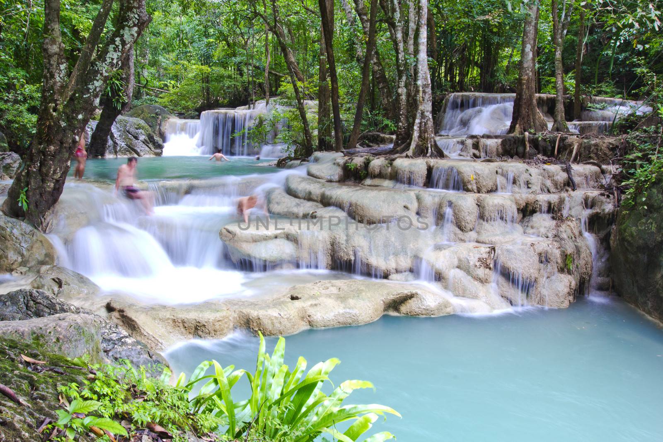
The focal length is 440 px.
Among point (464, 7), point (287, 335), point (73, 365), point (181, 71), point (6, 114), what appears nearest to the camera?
point (73, 365)

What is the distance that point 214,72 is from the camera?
23203 millimetres

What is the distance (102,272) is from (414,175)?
5.70 metres

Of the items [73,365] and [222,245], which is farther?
[222,245]

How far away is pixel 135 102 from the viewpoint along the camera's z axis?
24.1 meters

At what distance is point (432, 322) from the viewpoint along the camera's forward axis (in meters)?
5.84

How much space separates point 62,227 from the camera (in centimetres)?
696

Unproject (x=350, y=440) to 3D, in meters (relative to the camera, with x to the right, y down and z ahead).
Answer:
(0.10, 1.11, 2.21)

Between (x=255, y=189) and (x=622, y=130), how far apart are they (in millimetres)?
8054

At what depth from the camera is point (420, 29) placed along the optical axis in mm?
8773

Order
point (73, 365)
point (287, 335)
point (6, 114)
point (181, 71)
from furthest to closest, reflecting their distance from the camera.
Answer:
point (181, 71), point (6, 114), point (287, 335), point (73, 365)

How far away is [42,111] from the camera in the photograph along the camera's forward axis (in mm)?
6332

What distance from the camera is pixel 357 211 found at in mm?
7516

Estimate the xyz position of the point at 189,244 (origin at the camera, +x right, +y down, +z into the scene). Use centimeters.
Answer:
(-244, 40, 747)

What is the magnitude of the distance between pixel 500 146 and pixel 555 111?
2.47 m

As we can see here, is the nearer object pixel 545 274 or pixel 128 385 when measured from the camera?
pixel 128 385

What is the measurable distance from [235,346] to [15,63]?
9767mm

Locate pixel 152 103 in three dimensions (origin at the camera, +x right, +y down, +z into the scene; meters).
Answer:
(-10.15, -6.66, 24.69)

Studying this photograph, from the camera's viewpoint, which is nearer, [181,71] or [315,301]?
[315,301]

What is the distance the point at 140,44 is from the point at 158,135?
5.36 metres

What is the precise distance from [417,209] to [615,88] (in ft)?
40.3

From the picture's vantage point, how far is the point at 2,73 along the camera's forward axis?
31.2ft

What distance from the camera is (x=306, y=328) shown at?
550 centimetres
